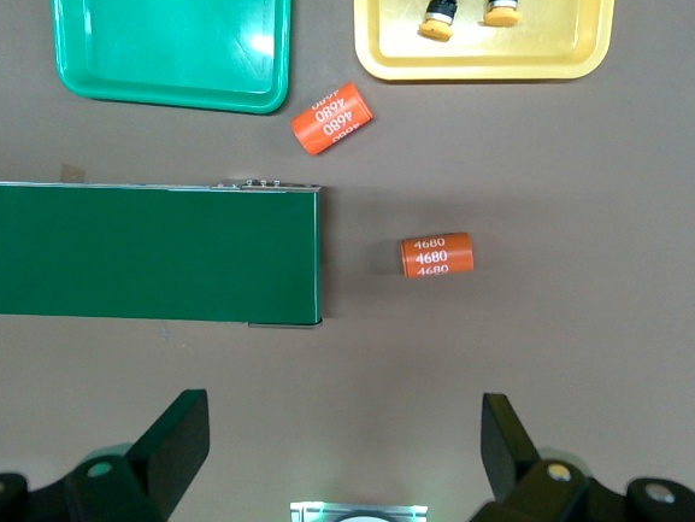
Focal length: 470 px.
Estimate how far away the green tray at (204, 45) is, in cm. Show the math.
True size: about 25.2 cm
Opposite edges: (53, 28), (289, 28)
Apparent size = 289 - 53 = 236 px
Distance = focal length * true size / apparent size = 470 * 25.2 / 236 = 50.2 cm
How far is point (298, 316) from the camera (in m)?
0.522
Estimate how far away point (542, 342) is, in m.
0.596
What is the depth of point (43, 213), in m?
0.495
